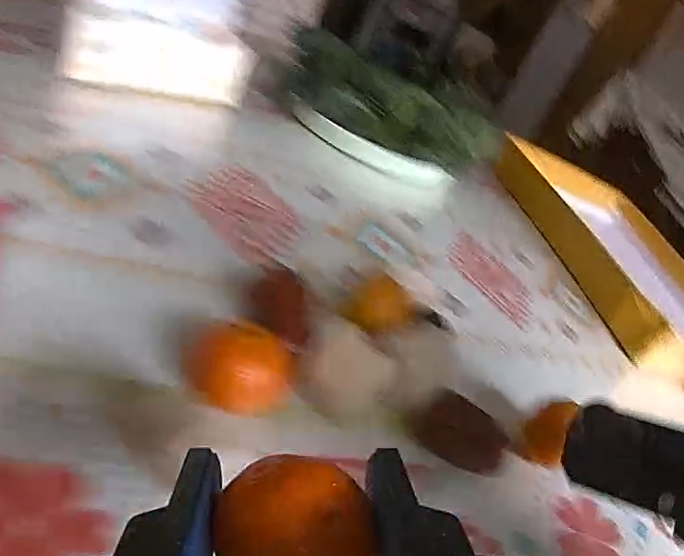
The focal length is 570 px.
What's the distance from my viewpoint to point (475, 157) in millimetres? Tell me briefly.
That's 511 millimetres.
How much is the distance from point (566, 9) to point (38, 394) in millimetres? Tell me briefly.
Close to 3352 millimetres.
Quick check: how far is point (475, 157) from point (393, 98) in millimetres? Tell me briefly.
It comes to 99 millimetres.
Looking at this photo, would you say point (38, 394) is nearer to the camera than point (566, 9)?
Yes.
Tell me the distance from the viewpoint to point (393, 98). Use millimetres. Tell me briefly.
468 millimetres or so.
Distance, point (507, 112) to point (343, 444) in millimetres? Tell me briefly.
The distance is about 3281 millimetres.
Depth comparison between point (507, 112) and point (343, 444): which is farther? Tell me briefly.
It's point (507, 112).
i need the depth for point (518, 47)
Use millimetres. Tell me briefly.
The camera is 3198 millimetres from point (518, 47).
